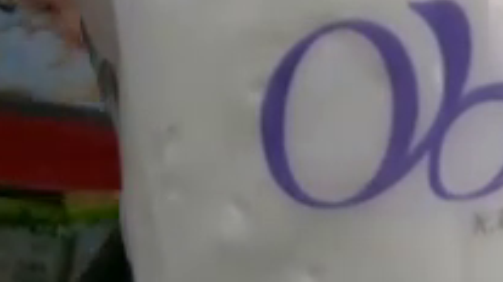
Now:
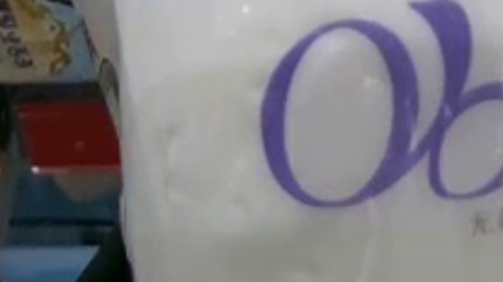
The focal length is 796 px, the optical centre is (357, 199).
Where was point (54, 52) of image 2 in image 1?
out of view
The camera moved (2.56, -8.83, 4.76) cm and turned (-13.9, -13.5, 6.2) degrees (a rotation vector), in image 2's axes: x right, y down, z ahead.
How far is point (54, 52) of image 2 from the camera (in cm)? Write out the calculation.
In image 1: out of view, so can't triangulate
Depth ≈ 35.2 cm
